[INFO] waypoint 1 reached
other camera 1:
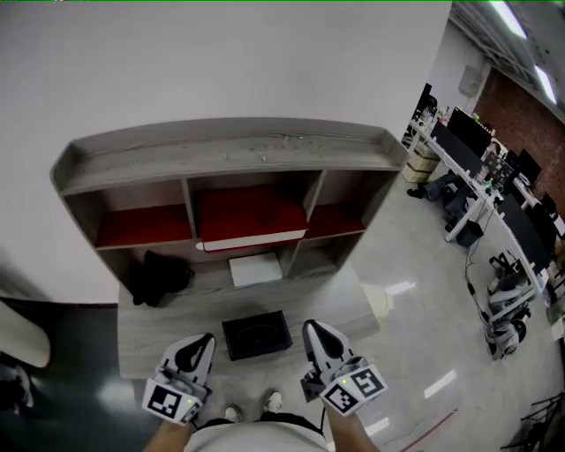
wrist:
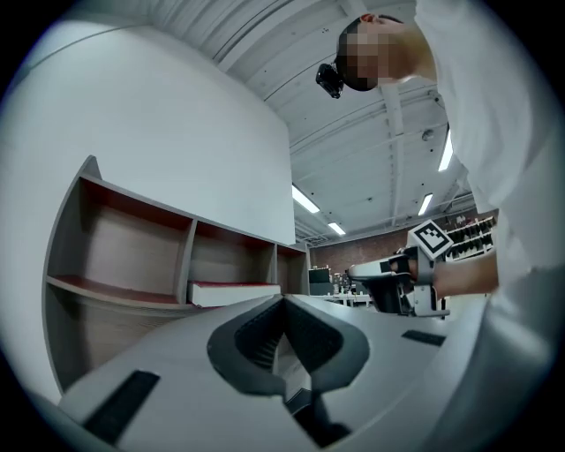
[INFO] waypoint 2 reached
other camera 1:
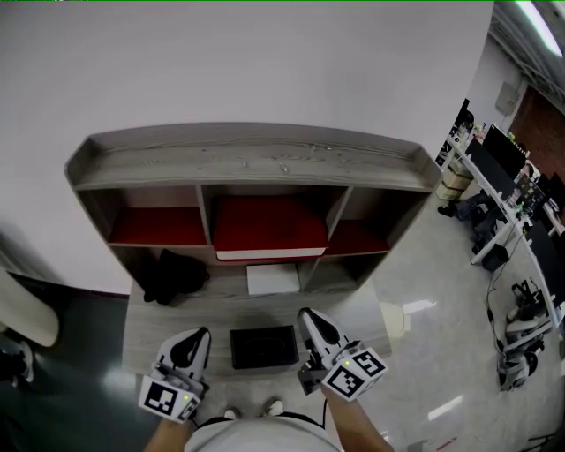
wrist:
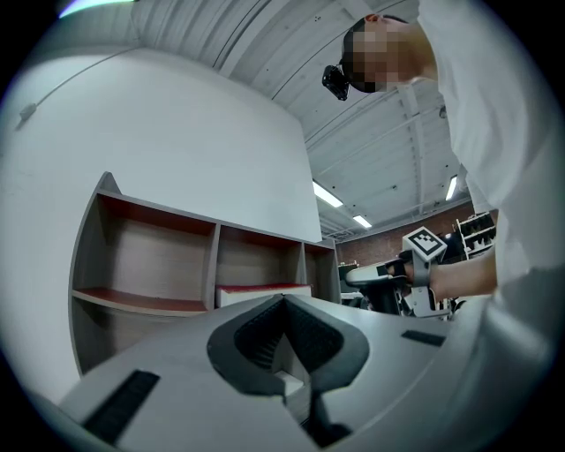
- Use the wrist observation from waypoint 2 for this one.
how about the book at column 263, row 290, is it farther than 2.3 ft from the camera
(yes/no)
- no
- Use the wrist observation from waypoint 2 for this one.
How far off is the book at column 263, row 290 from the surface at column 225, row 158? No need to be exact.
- ~2 ft
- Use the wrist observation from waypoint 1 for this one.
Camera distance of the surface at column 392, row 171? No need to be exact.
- ~7 ft
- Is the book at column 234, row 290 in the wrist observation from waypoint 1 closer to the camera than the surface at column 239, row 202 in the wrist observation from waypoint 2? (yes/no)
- yes
